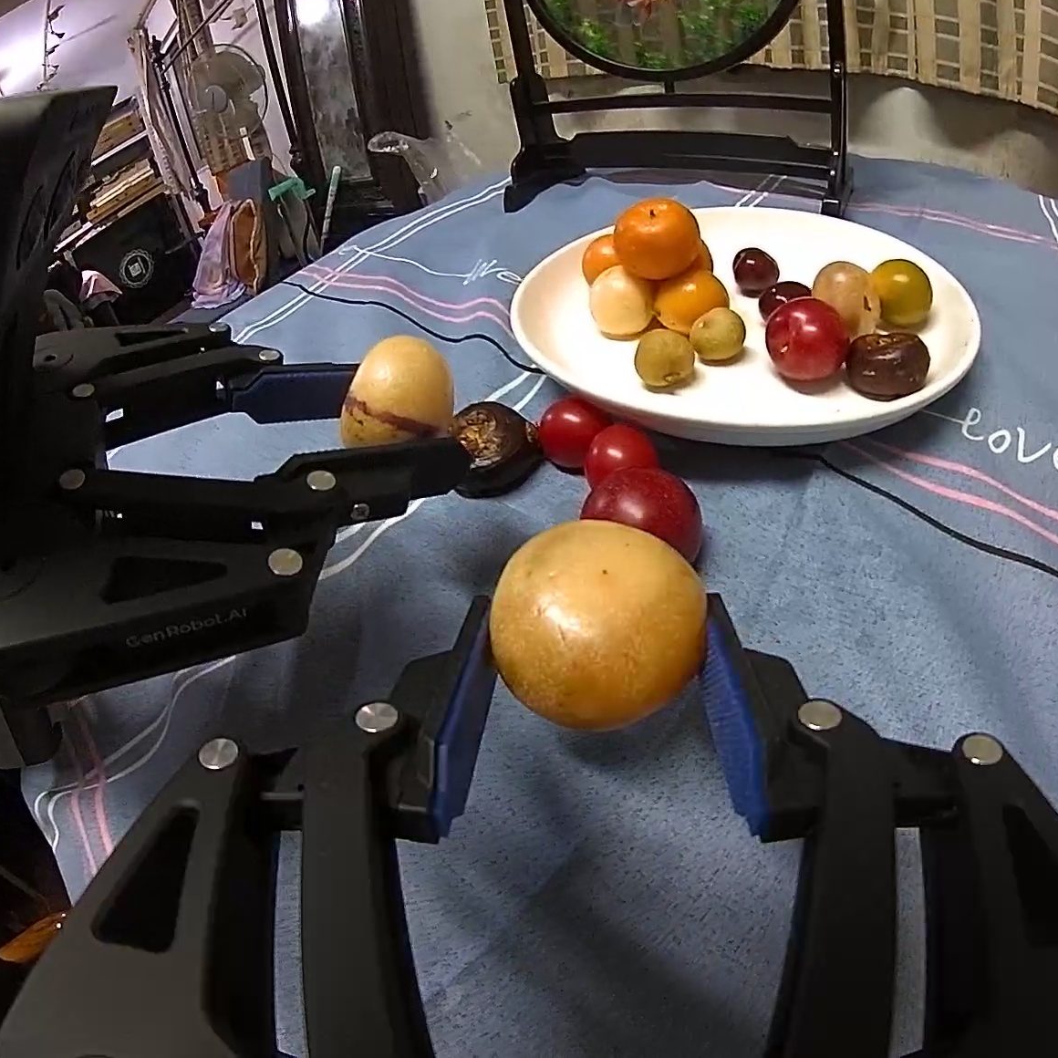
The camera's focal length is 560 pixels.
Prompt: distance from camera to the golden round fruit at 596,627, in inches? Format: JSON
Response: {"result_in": 3.8}

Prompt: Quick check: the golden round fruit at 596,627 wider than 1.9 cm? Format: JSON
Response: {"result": true}

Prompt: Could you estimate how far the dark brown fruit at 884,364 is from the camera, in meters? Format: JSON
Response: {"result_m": 0.222}

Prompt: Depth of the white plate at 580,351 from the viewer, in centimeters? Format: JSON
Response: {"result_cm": 29.6}

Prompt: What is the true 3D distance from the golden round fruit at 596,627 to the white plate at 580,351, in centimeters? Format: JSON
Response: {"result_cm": 21.9}

